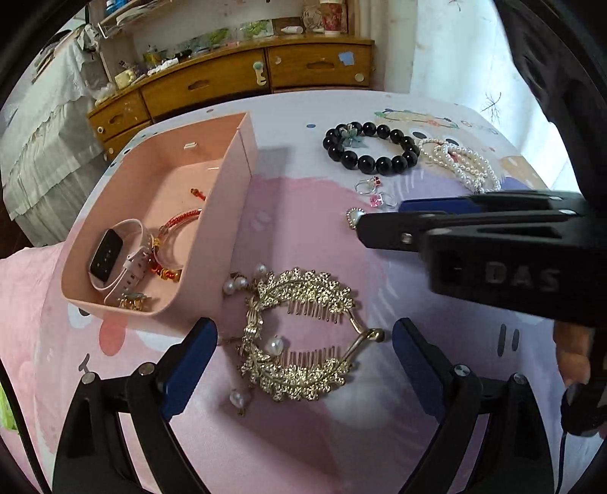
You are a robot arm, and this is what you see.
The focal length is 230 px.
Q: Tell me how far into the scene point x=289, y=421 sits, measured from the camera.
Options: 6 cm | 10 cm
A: 10 cm
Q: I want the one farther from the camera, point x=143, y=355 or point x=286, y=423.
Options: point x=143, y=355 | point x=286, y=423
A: point x=143, y=355
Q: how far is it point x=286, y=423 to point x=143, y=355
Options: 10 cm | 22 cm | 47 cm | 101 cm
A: 10 cm
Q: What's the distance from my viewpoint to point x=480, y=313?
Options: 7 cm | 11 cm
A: 11 cm
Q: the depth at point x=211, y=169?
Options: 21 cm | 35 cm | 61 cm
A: 21 cm
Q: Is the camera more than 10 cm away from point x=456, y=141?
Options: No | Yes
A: Yes
